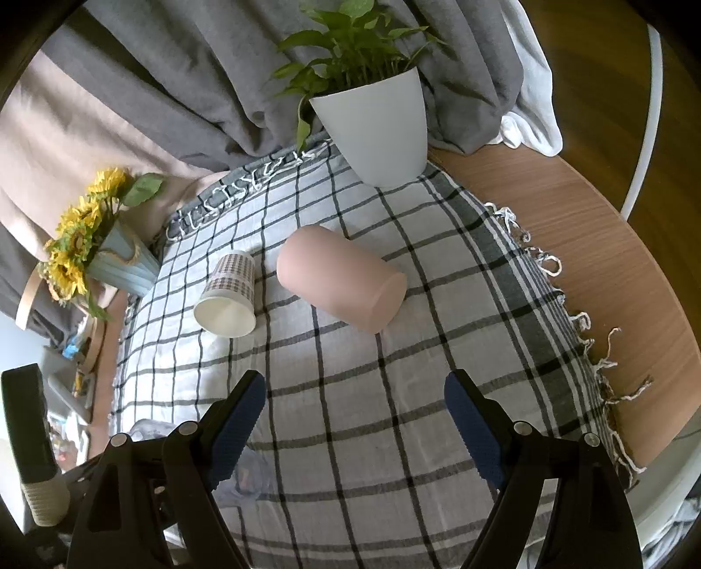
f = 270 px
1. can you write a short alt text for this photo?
a gripper reaches over a checked tablecloth with a pink cylinder, a paper cup, a potted plant and yellow flowers.
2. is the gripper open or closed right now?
the gripper is open, with a wide gap between its two fingers.
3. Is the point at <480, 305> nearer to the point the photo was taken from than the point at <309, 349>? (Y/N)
Y
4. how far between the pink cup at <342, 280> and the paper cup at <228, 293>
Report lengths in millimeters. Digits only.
127
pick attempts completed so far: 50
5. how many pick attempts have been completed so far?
50 pick attempts
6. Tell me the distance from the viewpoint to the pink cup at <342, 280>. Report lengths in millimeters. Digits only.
213
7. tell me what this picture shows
it's a wrist camera view of a wooden table with a black and white checked cloth, a pink cylinder and a paper cup lying on their sides, a green plant in a white pot, sunflowers in a blue-grey pot, and grey curtains behind.
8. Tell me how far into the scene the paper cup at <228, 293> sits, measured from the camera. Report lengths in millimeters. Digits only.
256
